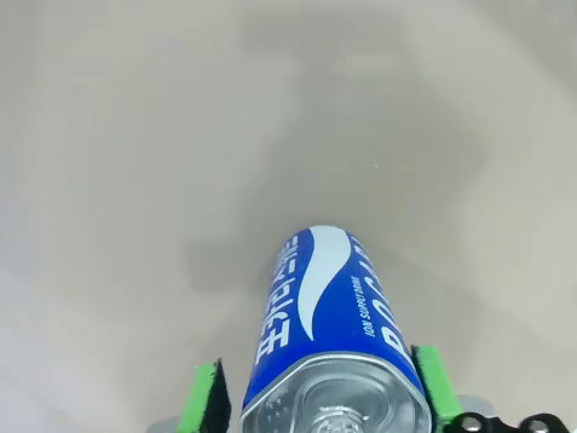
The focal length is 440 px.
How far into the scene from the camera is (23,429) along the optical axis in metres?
0.278

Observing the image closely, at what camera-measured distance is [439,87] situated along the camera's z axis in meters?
0.213

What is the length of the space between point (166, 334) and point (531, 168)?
9.25 inches

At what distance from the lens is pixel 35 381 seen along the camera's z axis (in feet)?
0.871

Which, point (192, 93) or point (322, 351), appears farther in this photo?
point (192, 93)

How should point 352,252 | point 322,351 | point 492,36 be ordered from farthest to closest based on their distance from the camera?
point 492,36 > point 352,252 > point 322,351

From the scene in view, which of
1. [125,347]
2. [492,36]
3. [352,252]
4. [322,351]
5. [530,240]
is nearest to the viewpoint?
[322,351]

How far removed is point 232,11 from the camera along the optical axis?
0.209m

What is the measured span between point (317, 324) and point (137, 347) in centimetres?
17.5

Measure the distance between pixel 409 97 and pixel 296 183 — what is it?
2.91 inches

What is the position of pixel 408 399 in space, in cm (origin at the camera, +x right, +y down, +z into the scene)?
(3.1, 4.7, 10.4)

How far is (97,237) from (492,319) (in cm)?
24.1

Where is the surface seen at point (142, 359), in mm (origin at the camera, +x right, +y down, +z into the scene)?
(-93, 89, 256)

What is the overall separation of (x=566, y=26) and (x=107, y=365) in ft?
1.155

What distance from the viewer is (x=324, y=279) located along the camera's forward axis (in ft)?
0.496

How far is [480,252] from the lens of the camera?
23.1cm

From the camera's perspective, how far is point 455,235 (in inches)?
9.06

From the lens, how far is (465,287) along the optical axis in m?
0.236

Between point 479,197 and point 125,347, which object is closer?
point 479,197

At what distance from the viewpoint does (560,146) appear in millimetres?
215

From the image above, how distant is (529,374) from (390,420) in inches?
7.96

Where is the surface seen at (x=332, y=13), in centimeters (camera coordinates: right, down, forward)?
(2.1, -10.4, 20.7)
